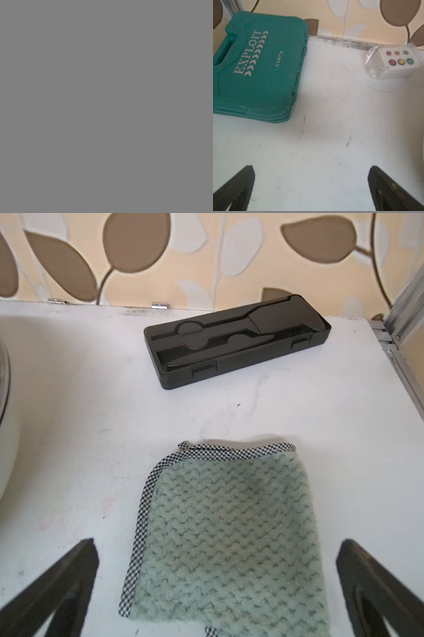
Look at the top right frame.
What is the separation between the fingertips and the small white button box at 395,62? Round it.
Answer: Something like 29 centimeters.
